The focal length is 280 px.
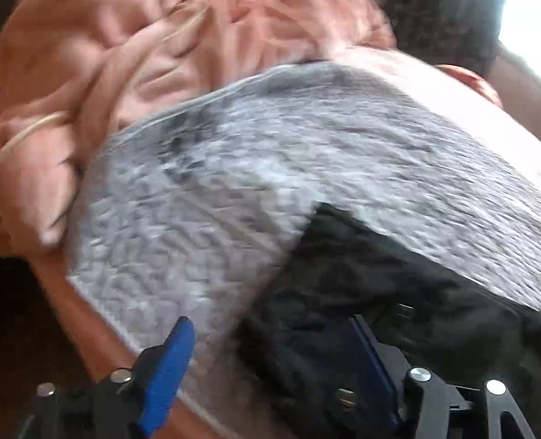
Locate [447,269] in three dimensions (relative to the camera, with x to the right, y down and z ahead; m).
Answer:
(0.169, 0.044, 0.224)

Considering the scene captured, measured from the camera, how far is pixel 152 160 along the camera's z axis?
0.944 feet

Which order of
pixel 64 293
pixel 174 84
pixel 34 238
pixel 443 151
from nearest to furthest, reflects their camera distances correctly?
pixel 34 238 → pixel 64 293 → pixel 174 84 → pixel 443 151

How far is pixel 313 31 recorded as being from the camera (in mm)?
429

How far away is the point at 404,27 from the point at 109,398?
335.3 cm

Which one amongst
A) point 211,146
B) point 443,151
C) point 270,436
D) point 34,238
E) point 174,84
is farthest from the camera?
point 443,151

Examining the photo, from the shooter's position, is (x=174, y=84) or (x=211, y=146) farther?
(x=211, y=146)

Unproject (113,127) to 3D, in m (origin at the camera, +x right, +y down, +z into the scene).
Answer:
(-0.149, -0.092, 0.229)

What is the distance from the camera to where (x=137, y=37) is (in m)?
0.242

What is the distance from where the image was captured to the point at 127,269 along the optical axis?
24.0 centimetres

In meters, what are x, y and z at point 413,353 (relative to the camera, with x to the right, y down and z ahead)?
(0.112, 0.102, 0.178)

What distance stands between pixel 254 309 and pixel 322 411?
3.65 inches

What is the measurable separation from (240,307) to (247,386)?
69mm

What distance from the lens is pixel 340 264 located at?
21.8cm

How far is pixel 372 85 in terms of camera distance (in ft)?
1.803

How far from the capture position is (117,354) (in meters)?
0.194

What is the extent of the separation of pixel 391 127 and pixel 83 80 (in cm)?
47.0

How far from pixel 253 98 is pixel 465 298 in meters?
0.394

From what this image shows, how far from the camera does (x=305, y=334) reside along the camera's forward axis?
0.633 ft

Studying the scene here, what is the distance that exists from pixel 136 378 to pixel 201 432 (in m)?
0.149

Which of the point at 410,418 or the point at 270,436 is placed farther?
the point at 270,436

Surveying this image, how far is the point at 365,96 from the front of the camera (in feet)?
1.753
